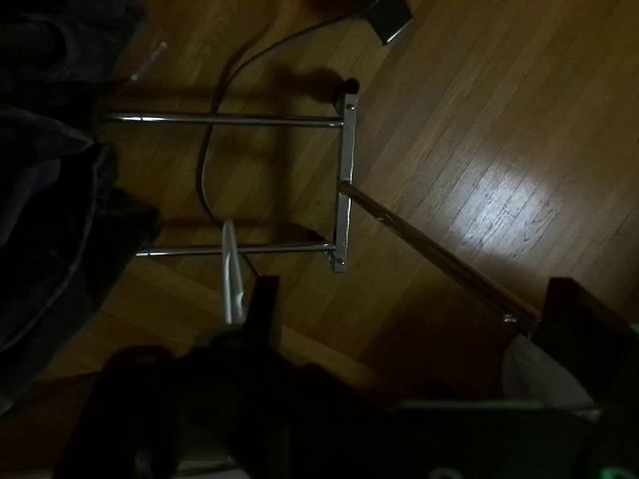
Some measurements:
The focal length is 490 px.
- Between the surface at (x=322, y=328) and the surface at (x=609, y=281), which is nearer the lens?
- The surface at (x=322, y=328), I think.
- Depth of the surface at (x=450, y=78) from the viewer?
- That's 1112 millimetres.
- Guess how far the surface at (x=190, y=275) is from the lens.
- Roughly 1077 millimetres from the viewpoint.
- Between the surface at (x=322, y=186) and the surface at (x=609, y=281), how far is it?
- 901 millimetres
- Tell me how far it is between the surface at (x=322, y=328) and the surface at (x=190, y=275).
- About 346 millimetres apart.
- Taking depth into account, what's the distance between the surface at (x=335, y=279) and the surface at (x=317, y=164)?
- Roughly 280 millimetres in a straight line.
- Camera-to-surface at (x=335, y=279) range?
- It's about 1173 millimetres away.
